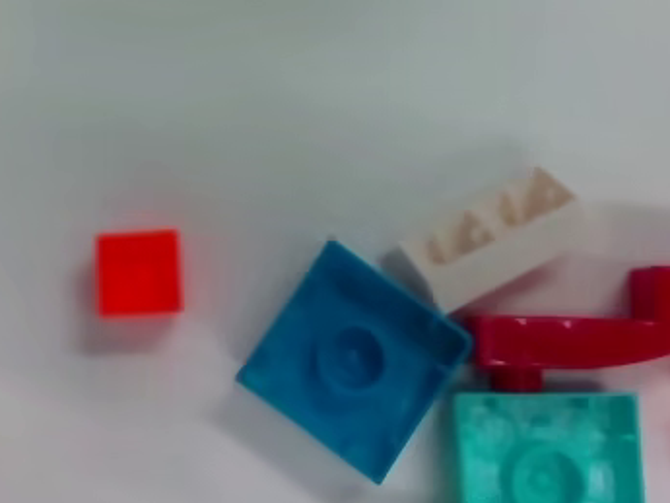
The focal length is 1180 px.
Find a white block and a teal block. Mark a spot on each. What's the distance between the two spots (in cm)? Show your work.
White block: at (519, 226), depth ≈ 21.6 cm
Teal block: at (548, 459), depth ≈ 21.3 cm
Difference in the image plane ≈ 4.1 cm
Depth difference = 21.6 - 21.3 = 0.3 cm
Total distance = √(difference in the image plane² + depth difference²) = √(4.1² + 0.3²) = 4.1 cm
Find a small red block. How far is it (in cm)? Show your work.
Pixel: (138, 261)
Edge pixels: (95, 275), (179, 270)
Apparent size = √((179 - 95)² + (275 - 270)²) = 84 px
True size ≈ 1.6 cm
Distance = focal length × true size / apparent size = 1180 × 1.6 / 84 = 22.5 cm
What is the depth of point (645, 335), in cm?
21.0
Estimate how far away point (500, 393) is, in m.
0.215
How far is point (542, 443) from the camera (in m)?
0.213
